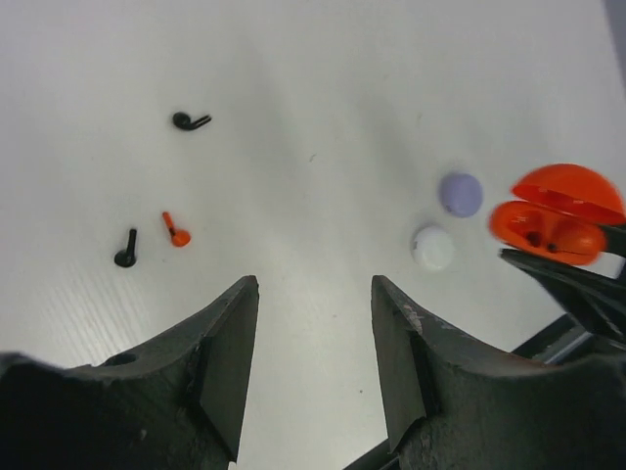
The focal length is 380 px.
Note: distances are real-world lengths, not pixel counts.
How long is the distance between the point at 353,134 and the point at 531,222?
0.812ft

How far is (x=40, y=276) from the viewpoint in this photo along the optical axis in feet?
0.962

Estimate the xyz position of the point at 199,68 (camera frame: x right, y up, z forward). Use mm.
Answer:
(-106, 147, 336)

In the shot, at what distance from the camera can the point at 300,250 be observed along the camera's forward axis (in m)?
0.372

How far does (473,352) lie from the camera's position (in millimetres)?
77

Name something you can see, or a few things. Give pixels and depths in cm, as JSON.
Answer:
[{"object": "red earbud", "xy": [176, 233], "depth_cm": 32.2}, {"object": "held case", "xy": [548, 228], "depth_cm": 17.0}, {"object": "white case", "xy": [431, 248], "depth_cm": 40.9}, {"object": "lavender case", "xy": [460, 193], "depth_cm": 42.4}]

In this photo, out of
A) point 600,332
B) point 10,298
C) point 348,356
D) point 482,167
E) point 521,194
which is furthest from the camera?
point 482,167

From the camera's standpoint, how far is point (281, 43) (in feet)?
1.191

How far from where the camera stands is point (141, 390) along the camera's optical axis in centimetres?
5.1

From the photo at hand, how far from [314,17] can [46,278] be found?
0.335 m

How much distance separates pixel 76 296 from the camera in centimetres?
30.2

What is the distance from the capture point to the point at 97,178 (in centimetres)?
30.7

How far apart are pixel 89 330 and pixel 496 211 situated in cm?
31.1

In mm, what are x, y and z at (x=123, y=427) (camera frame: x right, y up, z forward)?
(-27, -27, 53)

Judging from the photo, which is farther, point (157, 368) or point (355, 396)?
point (355, 396)

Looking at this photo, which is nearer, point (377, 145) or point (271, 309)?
point (271, 309)

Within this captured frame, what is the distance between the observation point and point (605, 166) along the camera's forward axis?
1.764 feet
